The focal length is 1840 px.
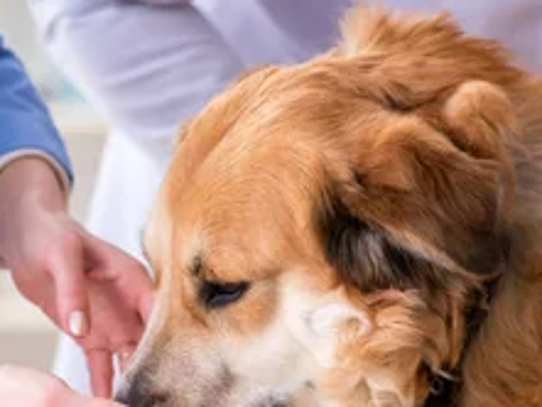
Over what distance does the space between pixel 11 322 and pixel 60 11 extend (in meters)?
2.50

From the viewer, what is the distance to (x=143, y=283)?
1746mm

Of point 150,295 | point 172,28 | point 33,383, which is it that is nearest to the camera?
point 33,383

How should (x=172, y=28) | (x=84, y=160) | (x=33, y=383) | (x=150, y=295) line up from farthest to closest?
(x=84, y=160), (x=172, y=28), (x=150, y=295), (x=33, y=383)

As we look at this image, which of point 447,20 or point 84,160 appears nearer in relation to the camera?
point 447,20

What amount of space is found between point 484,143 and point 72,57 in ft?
2.69

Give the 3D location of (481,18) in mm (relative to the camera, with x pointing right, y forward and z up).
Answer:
(245, 2151, 216)

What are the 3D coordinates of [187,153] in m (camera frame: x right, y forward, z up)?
(-0.07, 1.59, 0.04)

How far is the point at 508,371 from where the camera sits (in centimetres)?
152

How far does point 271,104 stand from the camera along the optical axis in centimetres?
154

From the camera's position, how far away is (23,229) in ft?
5.85

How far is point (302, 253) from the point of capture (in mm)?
1505

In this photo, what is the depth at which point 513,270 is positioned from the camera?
5.00 ft

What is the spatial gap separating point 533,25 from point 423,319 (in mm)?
759

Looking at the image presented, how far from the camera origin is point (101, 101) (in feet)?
7.22

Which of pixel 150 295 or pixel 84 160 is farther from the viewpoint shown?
pixel 84 160

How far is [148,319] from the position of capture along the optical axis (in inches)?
66.7

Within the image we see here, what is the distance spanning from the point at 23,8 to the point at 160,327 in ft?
10.9

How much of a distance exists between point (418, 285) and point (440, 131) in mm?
126

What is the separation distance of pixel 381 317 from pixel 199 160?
0.21 metres

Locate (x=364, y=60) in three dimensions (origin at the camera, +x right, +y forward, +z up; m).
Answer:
(0.08, 1.59, 0.12)

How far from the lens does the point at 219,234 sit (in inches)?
60.6

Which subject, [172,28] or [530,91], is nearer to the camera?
[530,91]
